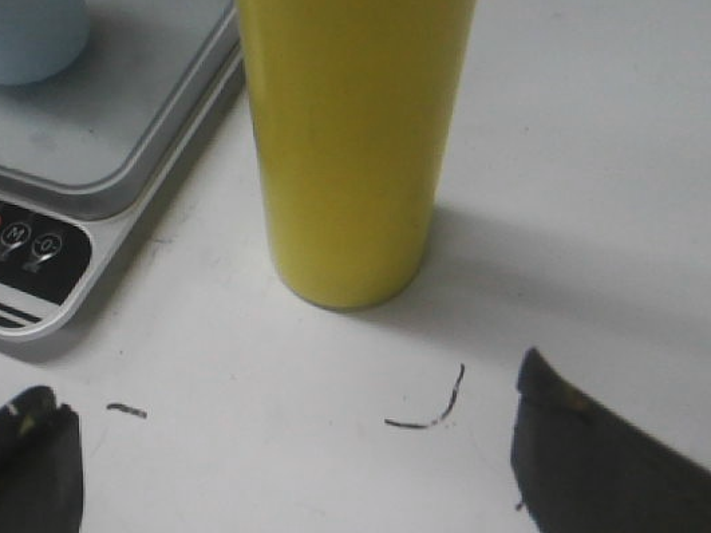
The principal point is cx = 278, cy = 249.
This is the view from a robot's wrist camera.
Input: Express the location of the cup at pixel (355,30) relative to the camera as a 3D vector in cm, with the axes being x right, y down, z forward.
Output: 1.8, -5.1, 15.2
